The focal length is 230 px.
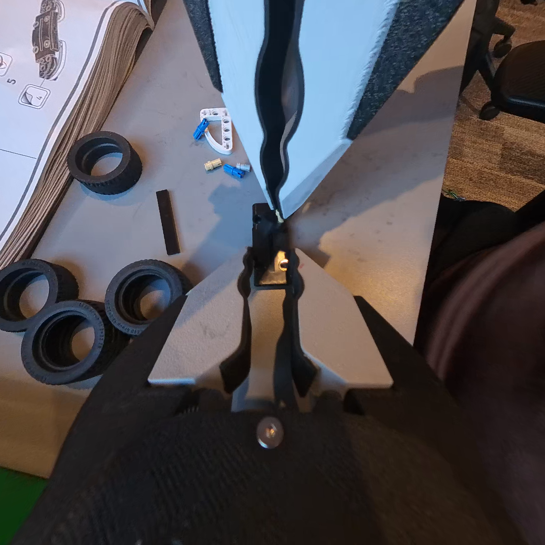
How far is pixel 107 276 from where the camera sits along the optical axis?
14.9 cm

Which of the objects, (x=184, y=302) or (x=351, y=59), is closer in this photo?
(x=351, y=59)

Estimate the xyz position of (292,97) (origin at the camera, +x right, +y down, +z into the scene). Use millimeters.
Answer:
(10, -88, 114)

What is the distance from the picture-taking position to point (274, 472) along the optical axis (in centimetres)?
4.4

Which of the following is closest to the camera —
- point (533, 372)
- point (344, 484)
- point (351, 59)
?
point (344, 484)

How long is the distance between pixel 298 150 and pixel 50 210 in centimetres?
17.5

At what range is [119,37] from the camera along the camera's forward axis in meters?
0.17

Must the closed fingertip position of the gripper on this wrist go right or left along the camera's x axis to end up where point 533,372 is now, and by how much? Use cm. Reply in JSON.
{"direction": "right", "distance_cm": 14.3}

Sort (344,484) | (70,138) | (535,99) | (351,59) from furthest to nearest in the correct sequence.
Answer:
(535,99) → (70,138) → (351,59) → (344,484)

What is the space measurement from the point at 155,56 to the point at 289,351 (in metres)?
0.26

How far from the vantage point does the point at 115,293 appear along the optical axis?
125 millimetres

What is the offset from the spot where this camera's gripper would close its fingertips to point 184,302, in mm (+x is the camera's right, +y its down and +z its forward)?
(-34, 27, -62)

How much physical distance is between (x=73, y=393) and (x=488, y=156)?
1.47m

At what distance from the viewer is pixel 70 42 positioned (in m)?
0.16

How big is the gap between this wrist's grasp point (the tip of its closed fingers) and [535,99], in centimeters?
26.9

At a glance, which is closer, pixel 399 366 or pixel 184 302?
pixel 399 366

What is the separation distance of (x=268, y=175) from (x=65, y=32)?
19.0 centimetres

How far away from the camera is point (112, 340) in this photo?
0.406ft

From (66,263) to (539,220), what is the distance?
1.765 feet

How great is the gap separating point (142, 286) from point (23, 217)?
8.6cm

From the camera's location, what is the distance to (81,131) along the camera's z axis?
16.3cm

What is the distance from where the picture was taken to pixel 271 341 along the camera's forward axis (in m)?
0.14

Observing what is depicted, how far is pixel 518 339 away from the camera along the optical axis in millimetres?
136

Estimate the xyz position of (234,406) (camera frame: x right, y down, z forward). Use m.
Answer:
(-0.022, 0.078, 0.133)

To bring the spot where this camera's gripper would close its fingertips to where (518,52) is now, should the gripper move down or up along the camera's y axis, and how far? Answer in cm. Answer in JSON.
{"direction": "up", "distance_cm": 18.9}

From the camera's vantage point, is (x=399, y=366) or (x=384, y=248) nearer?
(x=399, y=366)

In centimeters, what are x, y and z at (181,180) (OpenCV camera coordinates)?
(-6.6, -6.7, 16.7)
